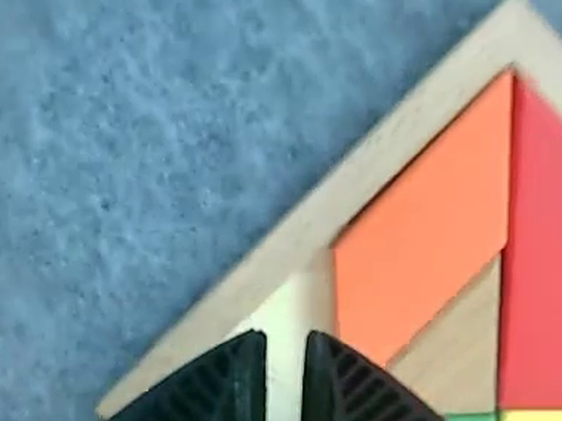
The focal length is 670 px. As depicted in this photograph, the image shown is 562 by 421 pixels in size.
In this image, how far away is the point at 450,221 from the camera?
0.433 feet

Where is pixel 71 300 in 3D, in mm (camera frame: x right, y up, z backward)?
(-45, -19, -147)

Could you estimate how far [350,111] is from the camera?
0.14 meters

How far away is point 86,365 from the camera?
149mm

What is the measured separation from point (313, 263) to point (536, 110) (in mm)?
54

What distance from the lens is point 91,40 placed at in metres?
0.14

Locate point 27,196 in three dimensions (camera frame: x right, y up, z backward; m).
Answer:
(-0.053, 0.003, -0.143)

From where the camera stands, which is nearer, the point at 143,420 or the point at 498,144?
the point at 143,420

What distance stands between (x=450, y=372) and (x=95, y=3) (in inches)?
4.08

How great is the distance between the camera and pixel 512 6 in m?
0.13

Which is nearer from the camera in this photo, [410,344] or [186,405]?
[186,405]

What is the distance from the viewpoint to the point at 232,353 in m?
0.11

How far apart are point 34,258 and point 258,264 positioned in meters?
0.05

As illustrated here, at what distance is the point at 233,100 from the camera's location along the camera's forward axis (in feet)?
0.45

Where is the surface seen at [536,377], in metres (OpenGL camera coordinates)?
(0.053, -0.035, -0.137)

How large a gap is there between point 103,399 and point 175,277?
3.3 centimetres

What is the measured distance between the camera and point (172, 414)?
100 mm

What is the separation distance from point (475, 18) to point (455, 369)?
2.83 inches

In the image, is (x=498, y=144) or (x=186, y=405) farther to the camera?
(x=498, y=144)

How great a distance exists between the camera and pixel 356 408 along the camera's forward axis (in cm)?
10.2

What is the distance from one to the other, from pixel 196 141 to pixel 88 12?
33mm
